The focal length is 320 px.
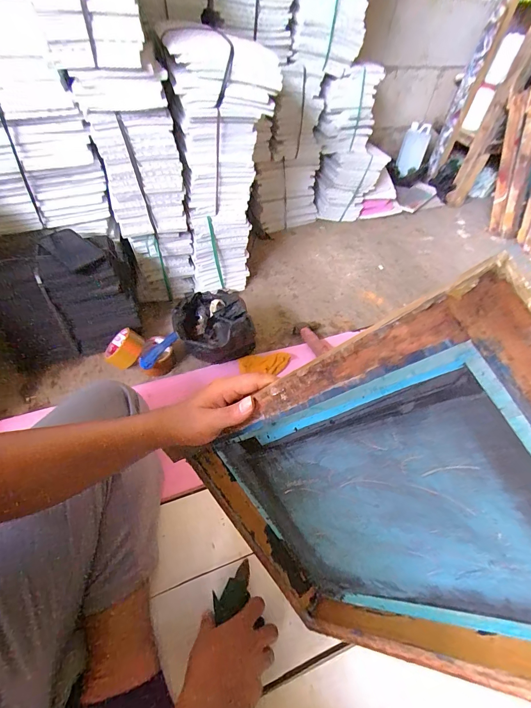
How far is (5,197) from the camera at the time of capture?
0.693 meters

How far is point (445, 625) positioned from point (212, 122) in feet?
2.901

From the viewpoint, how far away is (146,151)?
2.170 ft

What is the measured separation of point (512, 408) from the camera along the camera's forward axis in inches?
8.93

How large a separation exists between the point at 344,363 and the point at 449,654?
1.105ft

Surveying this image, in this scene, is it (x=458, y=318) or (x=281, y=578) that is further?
(x=281, y=578)

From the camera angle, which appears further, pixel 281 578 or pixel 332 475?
pixel 281 578

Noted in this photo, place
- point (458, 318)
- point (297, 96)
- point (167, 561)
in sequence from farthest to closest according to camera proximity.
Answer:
point (297, 96) > point (167, 561) > point (458, 318)

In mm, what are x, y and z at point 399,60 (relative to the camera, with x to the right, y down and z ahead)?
(436, -953, 1052)

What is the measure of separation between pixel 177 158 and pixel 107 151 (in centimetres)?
13.7

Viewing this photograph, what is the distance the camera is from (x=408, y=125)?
128.0 cm

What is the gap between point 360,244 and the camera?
3.701 ft

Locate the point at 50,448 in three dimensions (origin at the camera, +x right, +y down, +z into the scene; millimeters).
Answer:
(-235, 103, 355)

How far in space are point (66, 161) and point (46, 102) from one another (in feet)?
0.338

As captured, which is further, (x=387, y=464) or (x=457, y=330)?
(x=387, y=464)

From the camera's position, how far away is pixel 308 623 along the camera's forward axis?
0.480 metres

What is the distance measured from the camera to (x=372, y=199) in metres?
1.209

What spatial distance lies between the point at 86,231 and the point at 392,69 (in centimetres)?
110.9

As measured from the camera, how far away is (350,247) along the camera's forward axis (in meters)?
1.119

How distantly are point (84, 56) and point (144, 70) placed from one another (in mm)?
97

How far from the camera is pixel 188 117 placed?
25.25 inches

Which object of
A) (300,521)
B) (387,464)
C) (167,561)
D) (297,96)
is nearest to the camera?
(387,464)

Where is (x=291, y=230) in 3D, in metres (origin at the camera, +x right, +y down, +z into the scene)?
(0.096, -0.457, 1.198)
